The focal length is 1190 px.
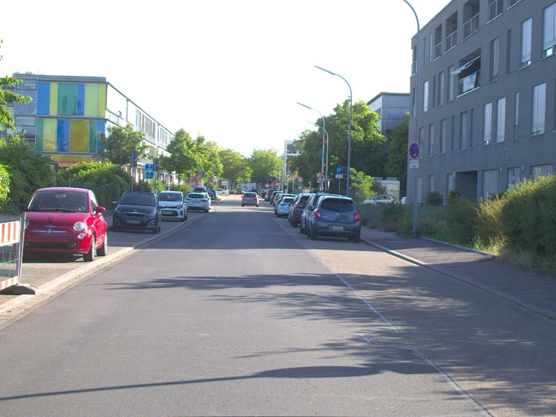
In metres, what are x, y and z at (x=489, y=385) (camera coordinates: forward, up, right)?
(9.90, -1.46, 1.75)

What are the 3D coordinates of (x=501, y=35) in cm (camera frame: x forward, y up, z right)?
(7007, 1007, 1311)

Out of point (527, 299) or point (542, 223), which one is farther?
point (542, 223)

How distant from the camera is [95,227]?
2388 cm

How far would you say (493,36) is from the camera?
72480 millimetres

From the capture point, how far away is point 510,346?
12.7 m

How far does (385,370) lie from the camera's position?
10333mm

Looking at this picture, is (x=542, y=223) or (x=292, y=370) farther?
(x=542, y=223)

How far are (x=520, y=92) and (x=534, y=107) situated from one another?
3515mm

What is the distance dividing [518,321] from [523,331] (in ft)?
3.61

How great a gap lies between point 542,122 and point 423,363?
50.3m

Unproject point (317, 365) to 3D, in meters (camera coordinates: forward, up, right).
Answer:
(10.49, -1.37, 0.35)

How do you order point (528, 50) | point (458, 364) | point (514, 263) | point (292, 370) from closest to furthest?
point (292, 370) → point (458, 364) → point (514, 263) → point (528, 50)

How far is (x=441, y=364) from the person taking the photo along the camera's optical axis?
438 inches

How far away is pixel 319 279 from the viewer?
21.0 meters

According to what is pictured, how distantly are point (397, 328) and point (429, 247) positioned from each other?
2152 cm

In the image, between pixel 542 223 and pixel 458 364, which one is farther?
pixel 542 223

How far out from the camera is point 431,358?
11376mm

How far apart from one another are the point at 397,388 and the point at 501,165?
199 feet

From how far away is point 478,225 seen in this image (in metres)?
37.7

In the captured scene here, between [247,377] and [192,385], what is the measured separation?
572 mm

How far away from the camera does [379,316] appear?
15.1 meters

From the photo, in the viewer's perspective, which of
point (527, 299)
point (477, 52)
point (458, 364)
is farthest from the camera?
point (477, 52)
